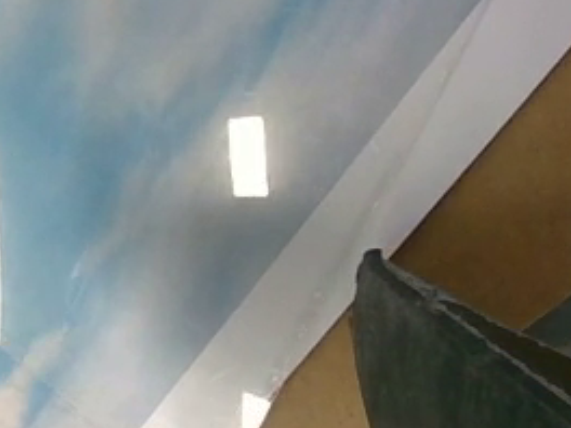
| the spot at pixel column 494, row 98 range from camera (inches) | 5.9 |
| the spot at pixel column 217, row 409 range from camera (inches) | 6.9 |
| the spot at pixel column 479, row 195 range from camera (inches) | 6.0 |
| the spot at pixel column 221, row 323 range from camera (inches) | 6.8 |
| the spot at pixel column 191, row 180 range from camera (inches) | 6.7 |
